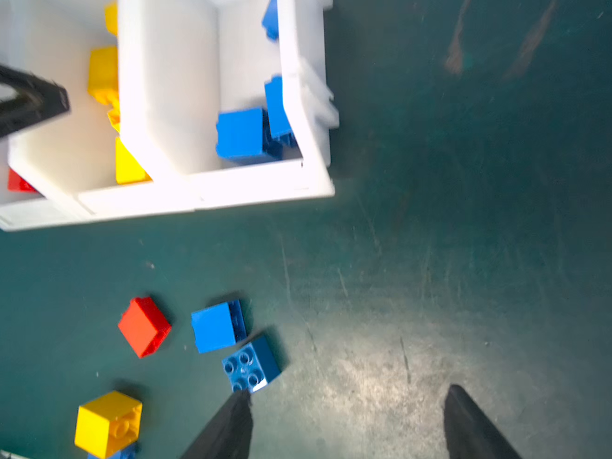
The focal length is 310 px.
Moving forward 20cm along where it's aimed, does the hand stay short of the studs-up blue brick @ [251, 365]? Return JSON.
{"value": false}
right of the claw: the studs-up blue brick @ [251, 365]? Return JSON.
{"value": false}
